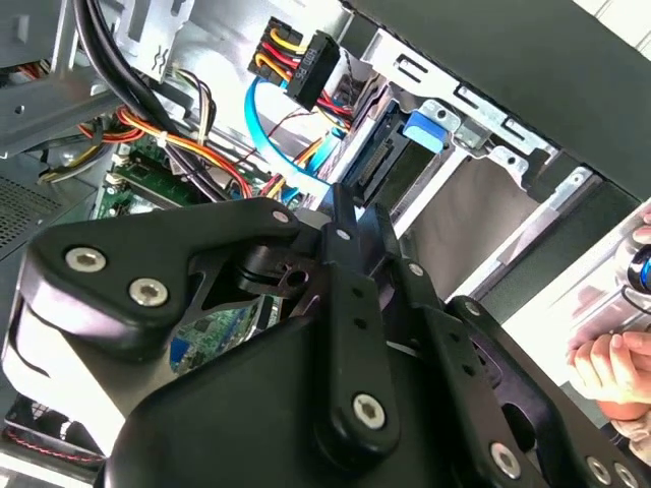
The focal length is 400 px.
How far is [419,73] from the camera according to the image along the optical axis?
14.1cm

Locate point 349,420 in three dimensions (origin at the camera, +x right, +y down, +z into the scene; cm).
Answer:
(0.4, 2.7, 6.1)

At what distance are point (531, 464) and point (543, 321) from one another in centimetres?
39.3

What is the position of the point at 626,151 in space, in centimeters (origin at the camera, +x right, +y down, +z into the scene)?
(10.9, -3.2, 14.3)

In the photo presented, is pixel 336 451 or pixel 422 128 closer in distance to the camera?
pixel 336 451

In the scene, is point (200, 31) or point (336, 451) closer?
point (336, 451)

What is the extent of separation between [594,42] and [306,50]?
9.3 cm

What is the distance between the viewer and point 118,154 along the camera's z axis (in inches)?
12.98

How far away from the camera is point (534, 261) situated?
0.172 m

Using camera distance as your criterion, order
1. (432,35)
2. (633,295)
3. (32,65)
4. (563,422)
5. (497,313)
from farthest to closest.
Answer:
(633,295), (32,65), (497,313), (432,35), (563,422)

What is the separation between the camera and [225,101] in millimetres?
321

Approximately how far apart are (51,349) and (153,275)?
22 mm

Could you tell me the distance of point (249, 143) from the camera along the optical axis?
33.7 centimetres

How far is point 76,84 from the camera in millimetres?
233

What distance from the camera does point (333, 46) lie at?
136mm

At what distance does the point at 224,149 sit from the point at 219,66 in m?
0.065

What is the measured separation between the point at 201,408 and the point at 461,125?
0.145 meters

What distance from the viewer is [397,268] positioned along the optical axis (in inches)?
4.87

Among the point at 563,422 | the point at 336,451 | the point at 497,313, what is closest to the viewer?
the point at 336,451

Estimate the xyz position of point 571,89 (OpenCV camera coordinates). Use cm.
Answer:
(8.4, -5.1, 13.5)

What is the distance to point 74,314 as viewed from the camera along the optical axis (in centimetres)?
6.6

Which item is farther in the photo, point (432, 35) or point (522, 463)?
point (432, 35)

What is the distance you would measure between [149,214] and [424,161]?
0.402 ft
